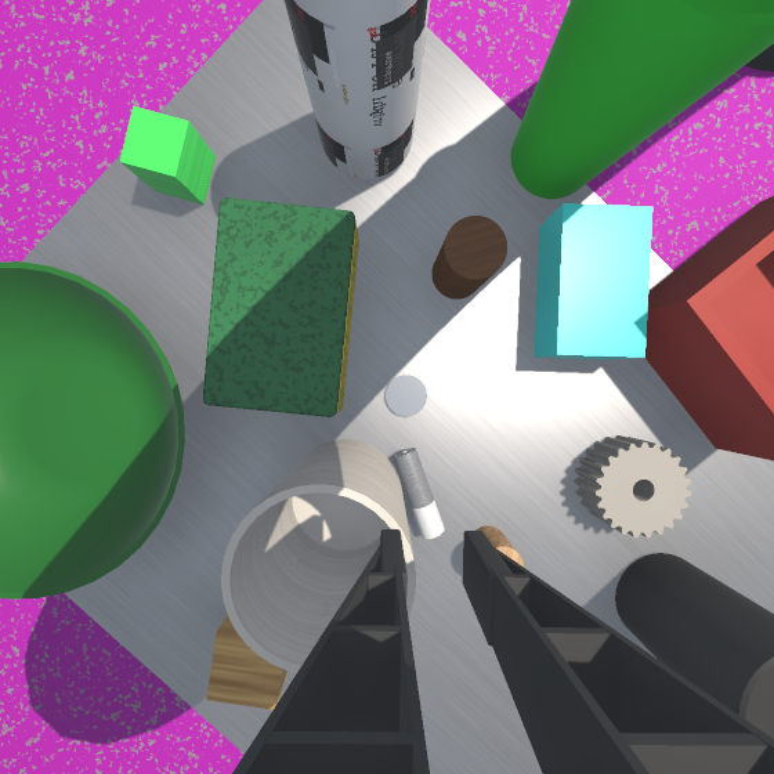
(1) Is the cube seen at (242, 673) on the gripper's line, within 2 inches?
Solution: No.
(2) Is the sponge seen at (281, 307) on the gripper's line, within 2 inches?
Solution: No.
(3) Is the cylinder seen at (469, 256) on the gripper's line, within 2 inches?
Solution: No.
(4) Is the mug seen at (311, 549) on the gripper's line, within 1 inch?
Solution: No.
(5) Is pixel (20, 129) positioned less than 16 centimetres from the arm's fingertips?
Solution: No.
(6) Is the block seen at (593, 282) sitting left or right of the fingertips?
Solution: right
